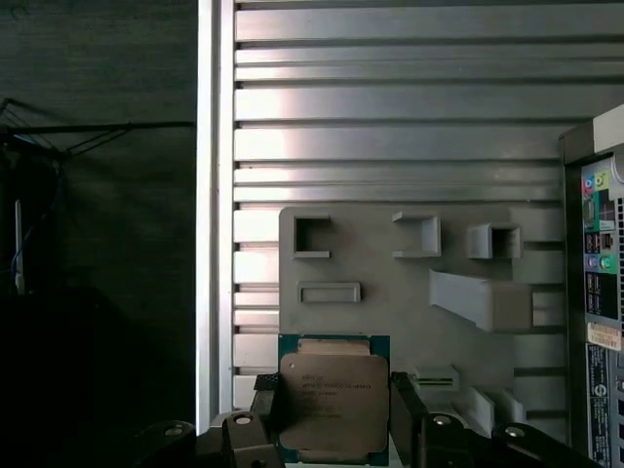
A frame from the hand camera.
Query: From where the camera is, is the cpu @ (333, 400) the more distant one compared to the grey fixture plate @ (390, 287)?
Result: no
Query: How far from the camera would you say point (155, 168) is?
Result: 1.253 m or so.
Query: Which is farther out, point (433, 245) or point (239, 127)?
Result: Point (239, 127), I'd say.
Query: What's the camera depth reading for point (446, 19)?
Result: 0.375 m from the camera.
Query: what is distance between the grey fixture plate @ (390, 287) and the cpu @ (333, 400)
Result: I get 0.222 m.
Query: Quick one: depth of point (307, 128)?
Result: The depth is 0.378 m.
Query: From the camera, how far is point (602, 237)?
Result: Looks like 0.324 m.
